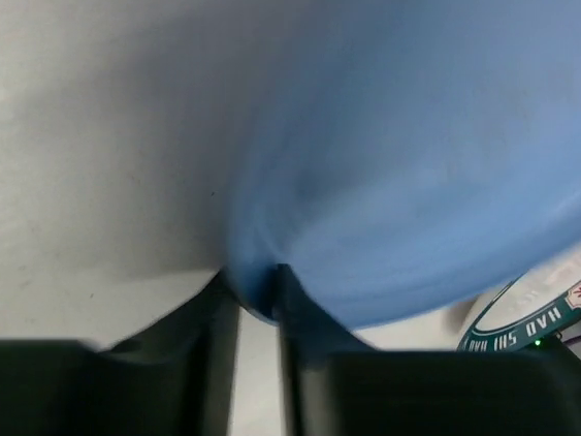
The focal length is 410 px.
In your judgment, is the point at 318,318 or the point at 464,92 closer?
the point at 318,318

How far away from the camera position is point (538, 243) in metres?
0.194

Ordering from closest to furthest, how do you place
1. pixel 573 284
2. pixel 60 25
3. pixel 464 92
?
pixel 60 25
pixel 464 92
pixel 573 284

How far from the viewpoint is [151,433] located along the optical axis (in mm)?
52

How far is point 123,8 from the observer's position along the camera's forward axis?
0.273 ft

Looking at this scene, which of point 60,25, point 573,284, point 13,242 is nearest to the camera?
point 60,25

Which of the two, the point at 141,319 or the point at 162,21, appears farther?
the point at 141,319

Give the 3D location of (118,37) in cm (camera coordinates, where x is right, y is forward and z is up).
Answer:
(-3.8, 8.6, 3.9)

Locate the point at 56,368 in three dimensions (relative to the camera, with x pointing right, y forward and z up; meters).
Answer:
(-0.019, 0.032, -0.012)

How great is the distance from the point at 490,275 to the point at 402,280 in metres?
0.046

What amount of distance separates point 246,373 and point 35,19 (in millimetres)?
189

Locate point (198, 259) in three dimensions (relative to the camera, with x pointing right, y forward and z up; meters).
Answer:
(-0.033, 0.143, -0.015)

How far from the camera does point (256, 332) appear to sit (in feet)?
0.635

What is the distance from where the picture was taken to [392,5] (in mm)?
104

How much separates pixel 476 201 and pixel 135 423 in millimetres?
160

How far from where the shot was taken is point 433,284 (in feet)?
0.603

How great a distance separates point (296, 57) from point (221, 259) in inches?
3.01

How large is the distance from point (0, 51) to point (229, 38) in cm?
4.8

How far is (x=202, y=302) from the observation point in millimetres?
101

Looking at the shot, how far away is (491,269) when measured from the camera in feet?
0.624

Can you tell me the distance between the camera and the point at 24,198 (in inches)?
3.95

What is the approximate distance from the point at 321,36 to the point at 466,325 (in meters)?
0.270

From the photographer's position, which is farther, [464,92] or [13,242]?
[464,92]
